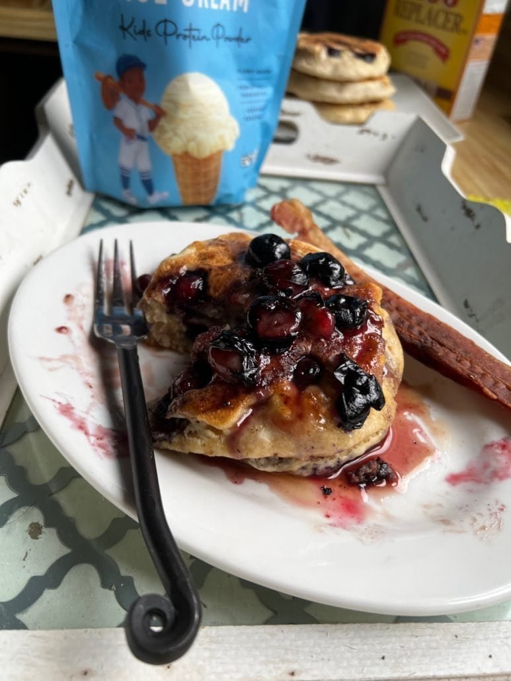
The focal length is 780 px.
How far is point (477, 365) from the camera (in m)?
0.349
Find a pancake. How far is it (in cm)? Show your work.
Pixel: (271, 355)
Edge pixels: (151, 281), (387, 428)
Apparent size = sqrt((387 - 151)^2 + (428 - 281)^2) = 278 px
Real size ≈ 11.3 cm
Distance = focal length * real size / apparent size = 780 * 11.3 / 278 = 31.7 cm
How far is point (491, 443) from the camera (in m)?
0.333
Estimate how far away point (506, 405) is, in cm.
33.8
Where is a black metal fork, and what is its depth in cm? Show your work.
Pixel: (145, 484)
Edge pixels: (101, 243), (172, 658)
Apparent size = sqrt((172 - 101)^2 + (658 - 243)^2) = 421 px
Real size ≈ 14.4 cm
Distance = focal length * real size / apparent size = 780 * 14.4 / 421 = 26.7 cm
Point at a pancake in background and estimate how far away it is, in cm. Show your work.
Pixel: (340, 89)
Edge pixels: (287, 88), (394, 92)
Apparent size = sqrt((394 - 287)^2 + (92 - 88)^2) = 107 px
Real size ≈ 8.8 cm
Distance = focal length * real size / apparent size = 780 * 8.8 / 107 = 64.1 cm
